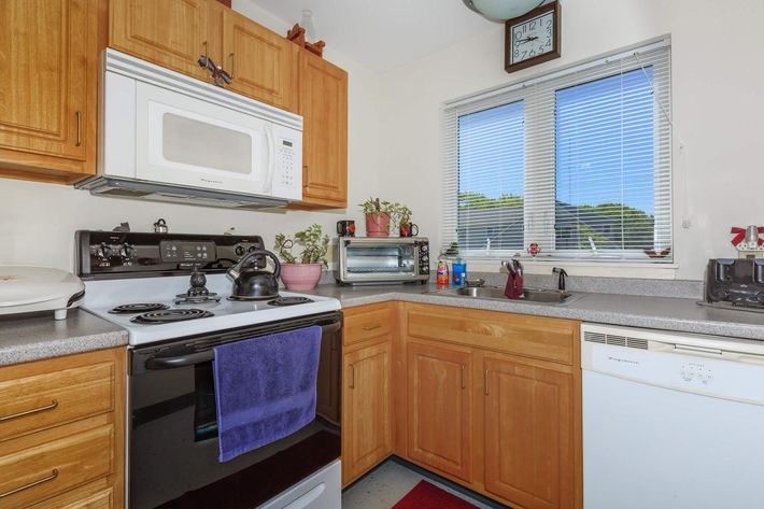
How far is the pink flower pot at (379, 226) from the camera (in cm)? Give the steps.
Edge pixels: (378, 212), (378, 237)
Actual size ≈ 17.2 cm
Size in pixels = 237 − 212 = 25 px
Focal length ≈ 370 px
Depth = focal length × actual size ÷ size in pixels = 370 × 17.2 ÷ 25 = 254.6 cm
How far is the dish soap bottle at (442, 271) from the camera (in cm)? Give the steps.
Edge pixels: (440, 258), (440, 288)
Actual size ≈ 19.1 cm
Size in pixels = 288 − 258 = 30 px
Depth = focal length × actual size ÷ size in pixels = 370 × 19.1 ÷ 30 = 235.6 cm
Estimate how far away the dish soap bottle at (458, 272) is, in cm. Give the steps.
Edge pixels: (458, 258), (459, 286)
Actual size ≈ 18.0 cm
Size in pixels = √((459 − 458)² + (286 − 258)²) = 28 px
Depth = focal length × actual size ÷ size in pixels = 370 × 18.0 ÷ 28 = 237.9 cm
